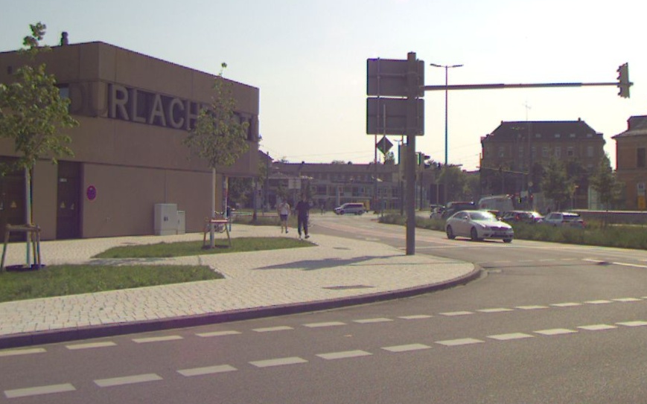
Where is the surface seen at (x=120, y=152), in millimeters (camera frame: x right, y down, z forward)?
(-8388, -2002, 30118)

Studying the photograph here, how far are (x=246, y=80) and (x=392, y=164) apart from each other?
17985mm

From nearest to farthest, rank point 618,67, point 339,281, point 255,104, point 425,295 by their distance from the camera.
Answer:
point 425,295 → point 339,281 → point 618,67 → point 255,104

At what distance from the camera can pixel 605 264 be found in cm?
1776

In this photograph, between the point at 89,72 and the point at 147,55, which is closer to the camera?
the point at 89,72

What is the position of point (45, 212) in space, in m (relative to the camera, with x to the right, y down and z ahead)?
(-10.09, 0.36, 26.35)

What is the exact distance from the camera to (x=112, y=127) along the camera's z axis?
97.1 feet

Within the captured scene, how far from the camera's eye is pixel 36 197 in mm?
26075

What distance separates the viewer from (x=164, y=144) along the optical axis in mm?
32753

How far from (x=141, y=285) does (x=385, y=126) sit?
12.7 m

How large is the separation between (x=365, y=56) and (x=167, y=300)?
48.8ft

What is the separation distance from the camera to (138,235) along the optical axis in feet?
91.6

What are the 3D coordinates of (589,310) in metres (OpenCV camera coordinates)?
(3.45, 1.35, 9.69)

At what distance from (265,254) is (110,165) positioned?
12.2 meters

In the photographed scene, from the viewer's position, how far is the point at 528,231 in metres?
39.9

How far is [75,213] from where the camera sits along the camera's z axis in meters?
28.0

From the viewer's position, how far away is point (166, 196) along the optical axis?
32.9 meters

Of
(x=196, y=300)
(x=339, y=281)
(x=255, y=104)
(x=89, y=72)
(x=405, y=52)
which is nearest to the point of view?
(x=196, y=300)

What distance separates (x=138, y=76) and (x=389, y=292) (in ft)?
72.5

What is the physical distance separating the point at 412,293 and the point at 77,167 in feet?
64.0

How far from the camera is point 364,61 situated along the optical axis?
23537 millimetres

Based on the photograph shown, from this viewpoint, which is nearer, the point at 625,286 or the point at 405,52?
the point at 625,286

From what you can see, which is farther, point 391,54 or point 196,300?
point 391,54
